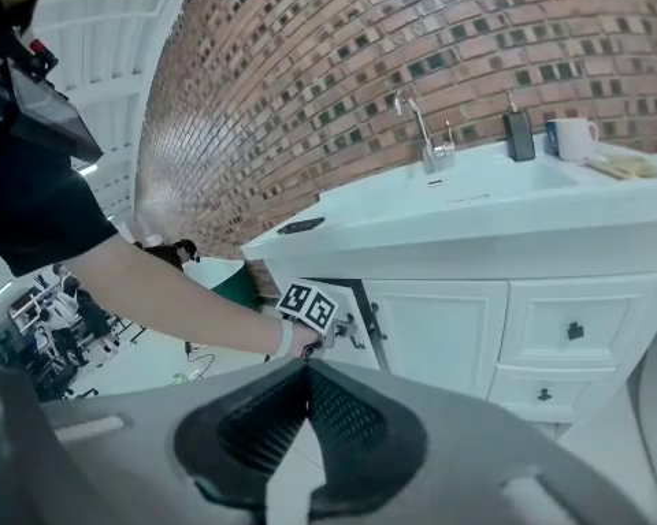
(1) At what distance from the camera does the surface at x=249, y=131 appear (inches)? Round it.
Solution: 38 inches
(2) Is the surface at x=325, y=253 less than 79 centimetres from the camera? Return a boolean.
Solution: true
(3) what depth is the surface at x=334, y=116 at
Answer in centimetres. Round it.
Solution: 72 centimetres
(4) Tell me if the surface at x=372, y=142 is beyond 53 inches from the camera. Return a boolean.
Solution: false
